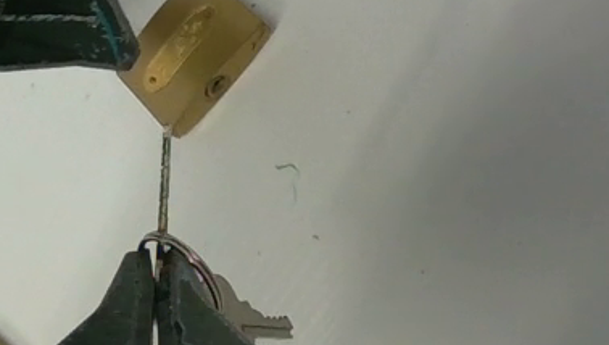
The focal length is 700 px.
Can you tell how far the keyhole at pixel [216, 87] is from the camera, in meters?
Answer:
0.322
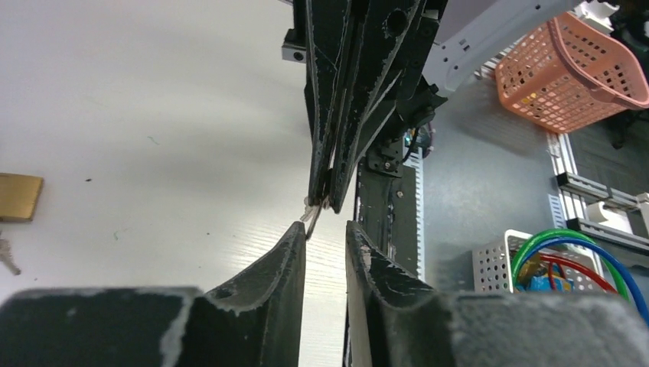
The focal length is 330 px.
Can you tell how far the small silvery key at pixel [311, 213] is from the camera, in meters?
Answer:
0.152
